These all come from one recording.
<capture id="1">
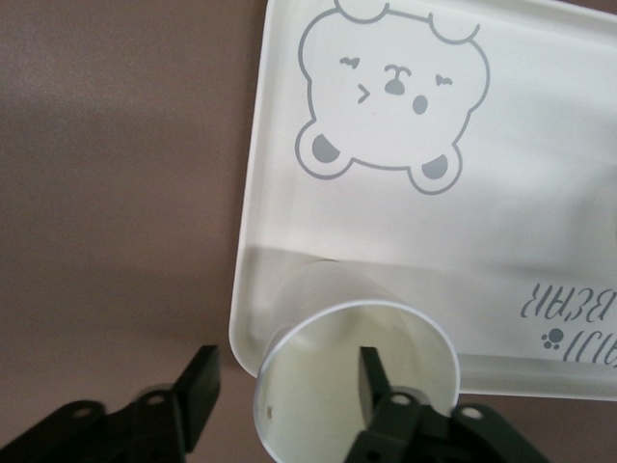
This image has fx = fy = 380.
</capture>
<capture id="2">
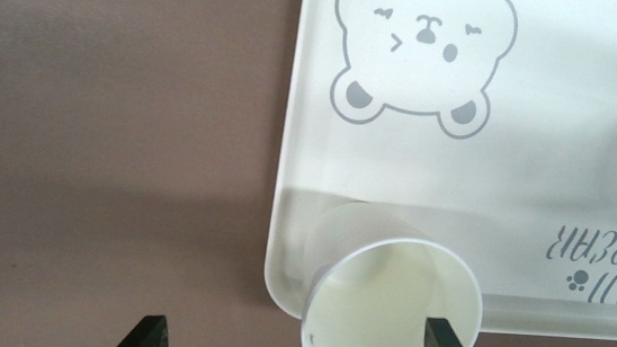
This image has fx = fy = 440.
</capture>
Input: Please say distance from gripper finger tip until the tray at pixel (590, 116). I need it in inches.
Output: It measures 9 inches.
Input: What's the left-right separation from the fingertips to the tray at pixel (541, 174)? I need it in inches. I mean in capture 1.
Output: My estimate is 6 inches right.
